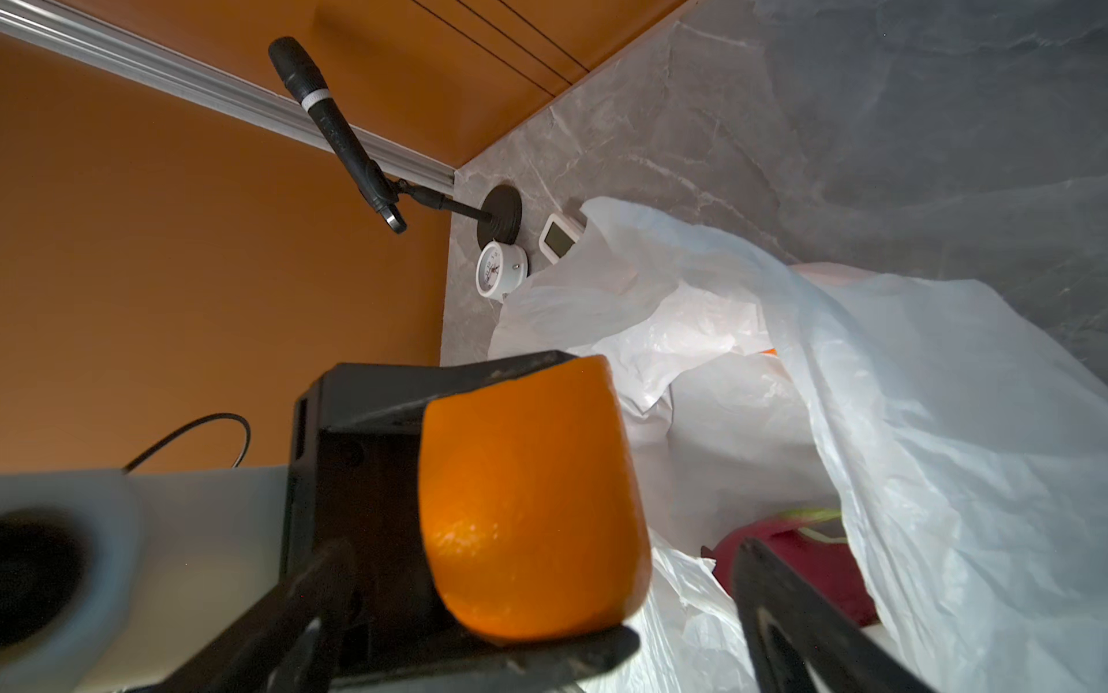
toward the orange fruit @ (532,525), the camera-relative depth direction for the plastic bag @ (944,472): closer
With respect to the orange fruit @ (532,525), the plastic bag @ (944,472) is positioned to the right in the frame.
